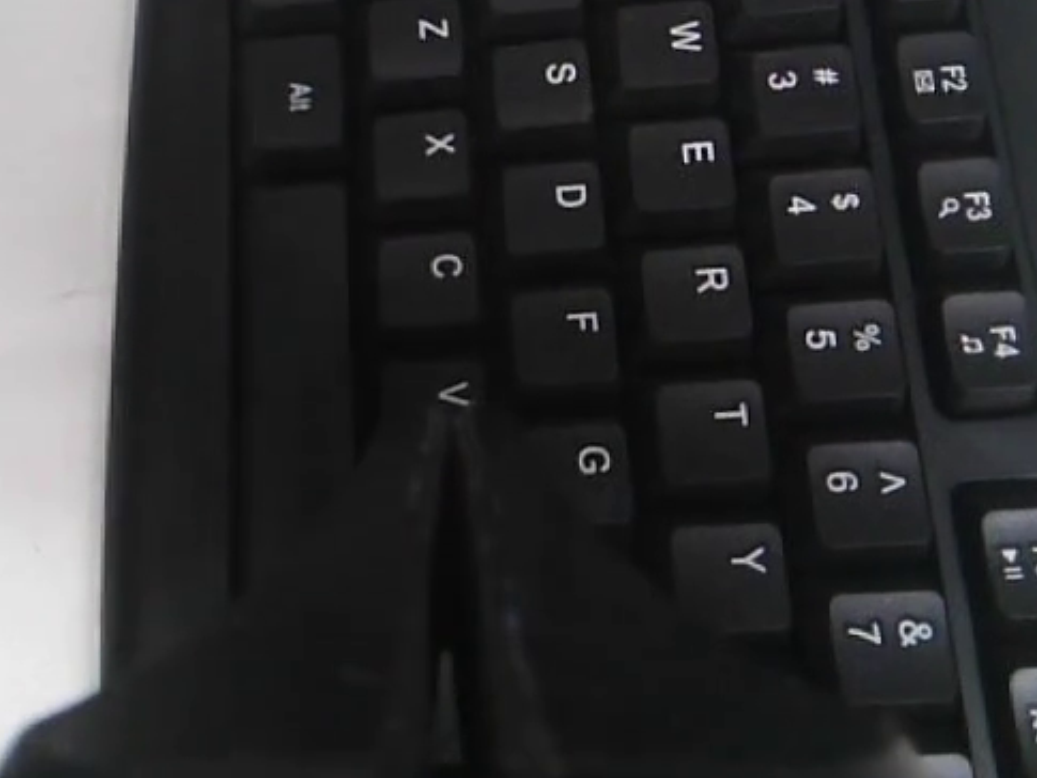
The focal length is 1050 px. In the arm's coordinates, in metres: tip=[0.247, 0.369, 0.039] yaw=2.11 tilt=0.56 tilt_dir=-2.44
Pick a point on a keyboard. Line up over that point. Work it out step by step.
Keyboard: at (693, 157)
Going straight down, the gripper lands at: (459, 525)
Gap right in the image ≈ 0.034 m
Gap up in the image ≈ 0.052 m
Image right, in the arm's axes = (cos(yaw), sin(yaw)) = (cos(2.11), sin(2.11)) = (-0.513, 0.858)
Image up, in the arm's axes = (-sin(yaw), cos(yaw)) = (-0.858, -0.513)
Move = gap right × image right + gap up × image up = 0.034 × (-0.513, 0.858) + 0.052 × (-0.858, -0.513) = (-0.062, 0.002) m
New position = tip + move = (0.247, 0.369) + (-0.062, 0.002) = (0.185, 0.371) m
Distance to move = √((-0.062)² + 0.002²) = 0.062 m
Lined up already (within 0.02 m)? 0.062 ≥ 0.02, so no
